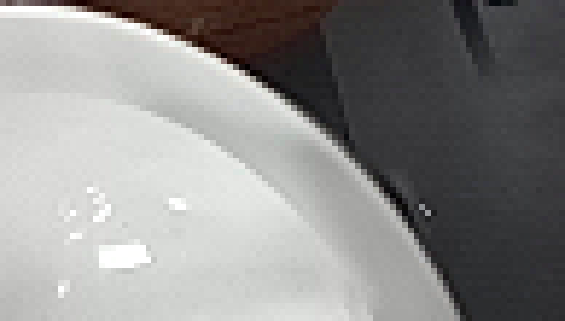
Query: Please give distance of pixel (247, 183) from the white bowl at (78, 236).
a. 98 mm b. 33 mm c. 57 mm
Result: c
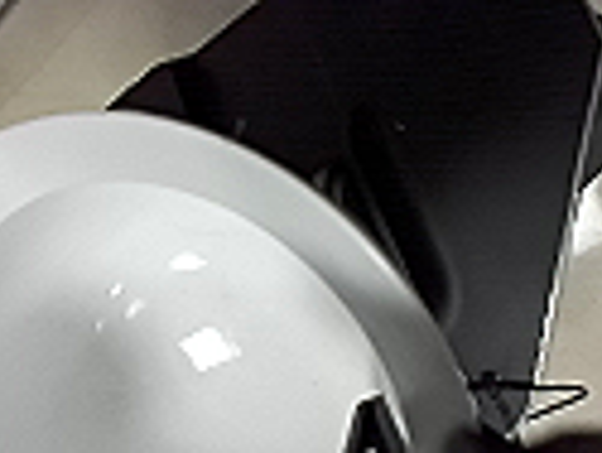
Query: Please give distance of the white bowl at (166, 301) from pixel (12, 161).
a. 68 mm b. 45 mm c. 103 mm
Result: a
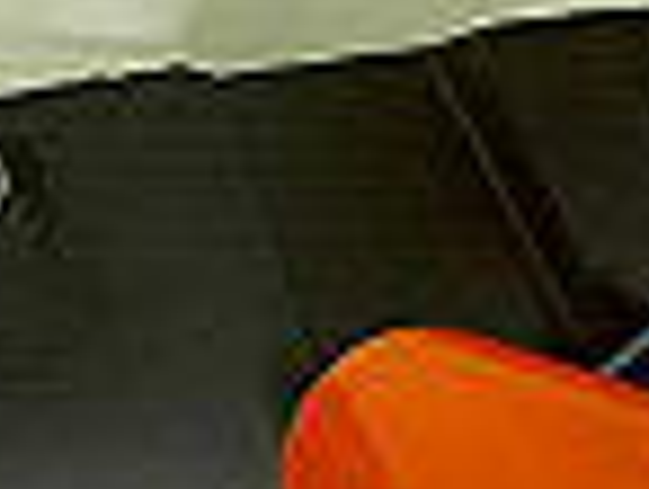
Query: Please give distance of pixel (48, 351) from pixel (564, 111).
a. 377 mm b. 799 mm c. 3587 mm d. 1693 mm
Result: a
